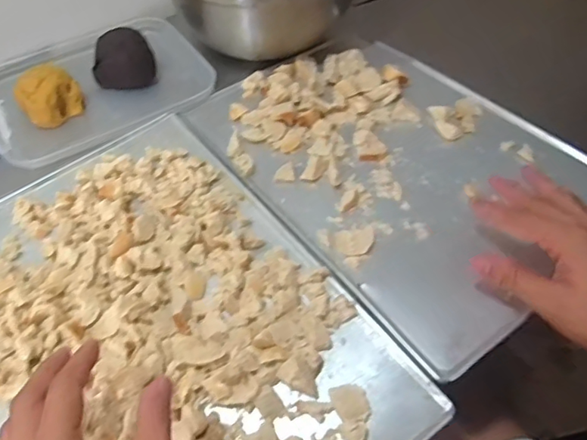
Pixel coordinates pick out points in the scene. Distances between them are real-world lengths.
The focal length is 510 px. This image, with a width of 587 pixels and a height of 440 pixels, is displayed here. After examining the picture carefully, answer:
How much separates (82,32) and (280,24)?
319 millimetres

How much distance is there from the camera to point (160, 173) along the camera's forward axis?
57.3 centimetres

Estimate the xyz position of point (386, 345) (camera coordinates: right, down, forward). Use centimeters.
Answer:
(7.8, 10.8, 47.6)

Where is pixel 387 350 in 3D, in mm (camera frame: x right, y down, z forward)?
(79, 112, 475)

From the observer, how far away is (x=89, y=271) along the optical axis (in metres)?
0.48

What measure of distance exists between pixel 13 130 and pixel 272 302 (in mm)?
450

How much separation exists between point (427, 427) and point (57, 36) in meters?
0.71

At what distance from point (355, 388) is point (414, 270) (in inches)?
5.17

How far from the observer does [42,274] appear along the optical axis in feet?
1.61

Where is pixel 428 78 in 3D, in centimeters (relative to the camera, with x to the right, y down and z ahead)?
(18.8, -20.5, 74.1)

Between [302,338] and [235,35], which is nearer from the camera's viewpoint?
[302,338]

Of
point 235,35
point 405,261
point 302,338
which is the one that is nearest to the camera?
point 302,338

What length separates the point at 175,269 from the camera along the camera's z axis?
498 mm

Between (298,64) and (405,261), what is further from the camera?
(298,64)

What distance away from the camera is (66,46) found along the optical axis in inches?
29.36

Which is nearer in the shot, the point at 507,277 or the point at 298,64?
the point at 507,277

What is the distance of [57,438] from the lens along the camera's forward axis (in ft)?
0.88

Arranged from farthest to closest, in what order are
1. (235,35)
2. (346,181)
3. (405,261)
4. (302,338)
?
(235,35) → (346,181) → (405,261) → (302,338)

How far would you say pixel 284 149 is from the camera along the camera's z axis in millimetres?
623

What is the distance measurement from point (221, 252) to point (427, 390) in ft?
0.71

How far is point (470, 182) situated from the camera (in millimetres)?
586

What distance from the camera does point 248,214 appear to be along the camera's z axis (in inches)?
22.07

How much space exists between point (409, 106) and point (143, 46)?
374 millimetres
